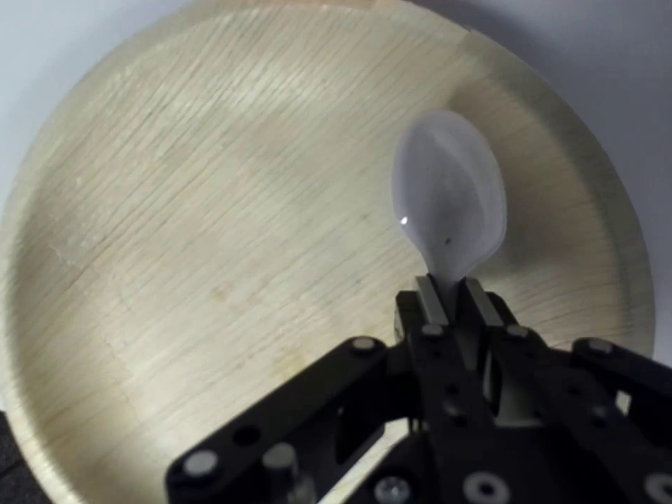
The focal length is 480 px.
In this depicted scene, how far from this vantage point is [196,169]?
20.2cm

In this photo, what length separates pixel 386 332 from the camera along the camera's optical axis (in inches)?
8.12

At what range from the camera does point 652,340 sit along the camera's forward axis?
0.627 feet

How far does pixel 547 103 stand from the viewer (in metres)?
0.168

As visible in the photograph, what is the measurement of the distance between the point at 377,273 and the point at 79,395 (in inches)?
5.53

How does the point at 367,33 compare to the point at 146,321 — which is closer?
the point at 367,33

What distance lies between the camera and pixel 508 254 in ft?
0.639

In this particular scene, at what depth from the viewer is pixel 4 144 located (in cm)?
21.3

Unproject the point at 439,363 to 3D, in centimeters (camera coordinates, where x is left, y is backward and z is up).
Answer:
(-2.3, -10.6, -2.5)

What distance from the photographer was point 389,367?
0.121 m

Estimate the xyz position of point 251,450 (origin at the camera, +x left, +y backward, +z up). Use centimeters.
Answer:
(1.5, -8.6, -3.5)

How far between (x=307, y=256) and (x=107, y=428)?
4.61 inches

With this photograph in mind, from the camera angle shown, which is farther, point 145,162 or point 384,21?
point 145,162

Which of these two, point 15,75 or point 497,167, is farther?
point 15,75

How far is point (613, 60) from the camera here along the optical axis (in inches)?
7.06

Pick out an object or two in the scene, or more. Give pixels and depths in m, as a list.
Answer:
- white spoon [450, 189]: 0.165 m
- wooden plate [190, 232]: 0.207 m

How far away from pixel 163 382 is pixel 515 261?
164 millimetres

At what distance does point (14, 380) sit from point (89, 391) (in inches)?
1.12
